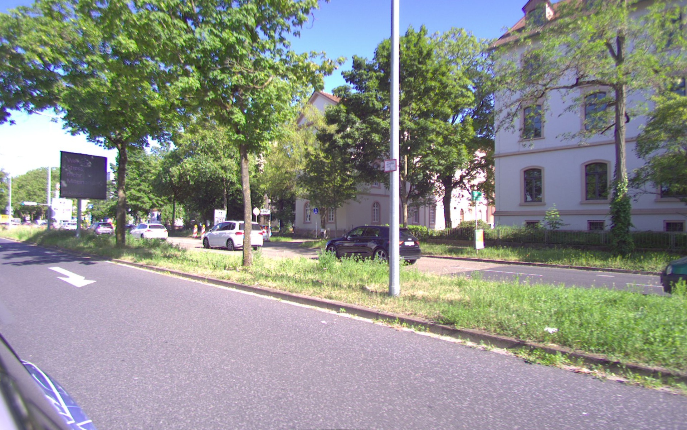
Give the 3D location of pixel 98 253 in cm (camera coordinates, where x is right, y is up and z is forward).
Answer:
(-991, -158, 1479)

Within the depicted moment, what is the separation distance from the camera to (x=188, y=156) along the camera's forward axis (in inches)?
1865

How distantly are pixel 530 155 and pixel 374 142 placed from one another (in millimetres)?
11855

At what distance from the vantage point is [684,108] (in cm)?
1469

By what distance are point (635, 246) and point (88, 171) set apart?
2809cm

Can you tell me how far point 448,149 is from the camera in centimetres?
1983

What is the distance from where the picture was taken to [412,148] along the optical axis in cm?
1849

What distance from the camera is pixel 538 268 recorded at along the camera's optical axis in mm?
13452

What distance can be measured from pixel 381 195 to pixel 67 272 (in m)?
31.2

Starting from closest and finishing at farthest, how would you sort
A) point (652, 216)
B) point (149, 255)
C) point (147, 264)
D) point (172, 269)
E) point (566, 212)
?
point (172, 269) < point (147, 264) < point (149, 255) < point (652, 216) < point (566, 212)

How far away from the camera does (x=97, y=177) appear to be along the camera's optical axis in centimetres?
2260

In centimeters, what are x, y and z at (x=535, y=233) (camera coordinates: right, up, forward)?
(1115, -109, 2014)

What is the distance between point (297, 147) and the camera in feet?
111

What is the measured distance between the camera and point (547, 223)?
901 inches

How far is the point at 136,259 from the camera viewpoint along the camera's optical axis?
38.6 ft

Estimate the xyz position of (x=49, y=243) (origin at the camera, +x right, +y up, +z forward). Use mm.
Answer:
(-17490, -1740, 21640)

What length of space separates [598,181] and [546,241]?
587 cm

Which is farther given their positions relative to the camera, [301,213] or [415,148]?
[301,213]

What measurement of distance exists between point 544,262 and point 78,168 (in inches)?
1009

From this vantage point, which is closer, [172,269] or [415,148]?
[172,269]

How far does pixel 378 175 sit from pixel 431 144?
3981mm

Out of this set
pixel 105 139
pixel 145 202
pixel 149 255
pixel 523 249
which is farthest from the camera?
pixel 145 202

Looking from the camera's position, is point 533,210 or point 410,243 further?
point 533,210
